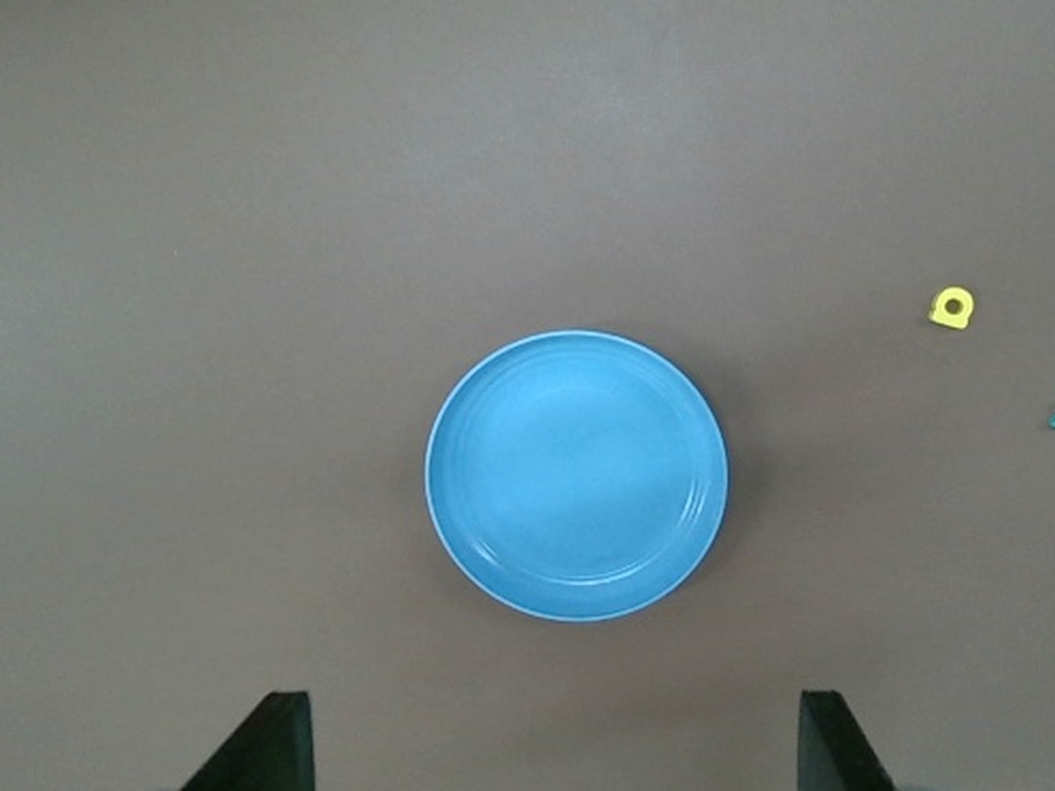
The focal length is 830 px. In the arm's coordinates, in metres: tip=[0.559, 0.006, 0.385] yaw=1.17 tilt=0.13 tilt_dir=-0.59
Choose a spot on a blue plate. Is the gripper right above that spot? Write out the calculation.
Blue plate: at (577, 477)
Spot straight below the gripper: (610, 362)
Error right in the image ~ -0.023 m
Error up in the image ~ -0.079 m
Image right, in the arm's axes = (cos(yaw), sin(yaw)) = (cos(1.17), sin(1.17)) = (0.390, 0.921)
Image up, in the arm's axes = (-sin(yaw), cos(yaw)) = (-0.921, 0.390)
Move = error right * image right + error up * image up = -0.023 * (0.390, 0.921) + (-0.079) * (-0.921, 0.390) = (0.064, -0.052) m
New position = tip + move = (0.559, 0.006) + (0.064, -0.052) = (0.623, -0.046) m
Length of the move = sqrt(0.064**2 + (-0.052)**2) = 0.082 m
Lined up (within 0.02 m)? 0.082 >= 0.02, so no
